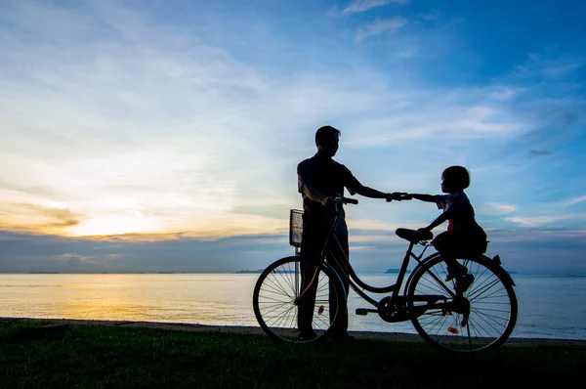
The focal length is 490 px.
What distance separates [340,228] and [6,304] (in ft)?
121

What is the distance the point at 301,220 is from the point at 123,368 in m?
2.61

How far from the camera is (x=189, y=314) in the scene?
87.9ft

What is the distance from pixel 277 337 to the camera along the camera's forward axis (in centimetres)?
570

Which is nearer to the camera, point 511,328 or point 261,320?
point 511,328

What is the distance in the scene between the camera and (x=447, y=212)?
16.4 ft

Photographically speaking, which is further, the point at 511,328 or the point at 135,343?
the point at 135,343

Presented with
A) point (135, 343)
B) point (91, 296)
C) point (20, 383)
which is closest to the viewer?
point (20, 383)

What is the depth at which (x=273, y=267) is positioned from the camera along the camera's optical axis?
556cm

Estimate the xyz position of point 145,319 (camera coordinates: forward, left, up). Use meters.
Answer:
(23.39, 7.08, -5.96)

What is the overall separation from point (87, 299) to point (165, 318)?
86.5 feet

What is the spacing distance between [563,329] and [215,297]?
1380 inches

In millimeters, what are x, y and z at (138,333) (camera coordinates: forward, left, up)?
(7109, 2253, -2025)

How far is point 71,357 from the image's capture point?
514 centimetres

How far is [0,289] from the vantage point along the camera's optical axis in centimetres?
7269

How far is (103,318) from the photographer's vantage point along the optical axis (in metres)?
23.3

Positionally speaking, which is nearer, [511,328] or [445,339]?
[511,328]

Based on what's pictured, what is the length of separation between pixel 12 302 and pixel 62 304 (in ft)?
14.1

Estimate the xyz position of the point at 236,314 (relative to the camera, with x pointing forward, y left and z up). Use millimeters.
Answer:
(26922, 3095, -6594)

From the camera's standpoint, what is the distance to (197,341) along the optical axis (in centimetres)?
600

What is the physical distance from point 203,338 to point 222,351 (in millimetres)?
1155

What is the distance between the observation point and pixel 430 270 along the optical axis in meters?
4.96

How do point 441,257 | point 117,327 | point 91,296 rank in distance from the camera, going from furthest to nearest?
point 91,296 > point 117,327 > point 441,257
